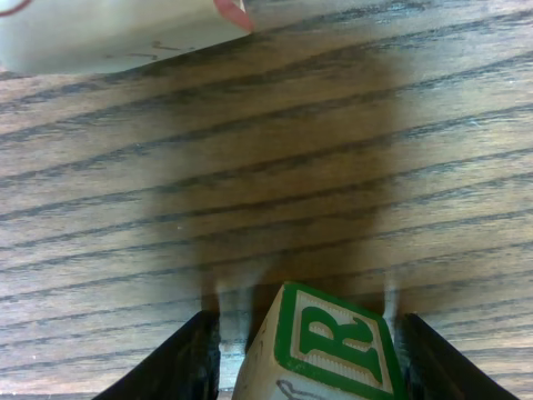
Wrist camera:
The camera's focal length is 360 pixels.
### Distance between end-effector fingertips and the whitish printed cube at pixel (321, 357)?
(A) 1.8 inches
(B) 3.7 inches
(C) 0.9 inches
(D) 0.4 inches
C

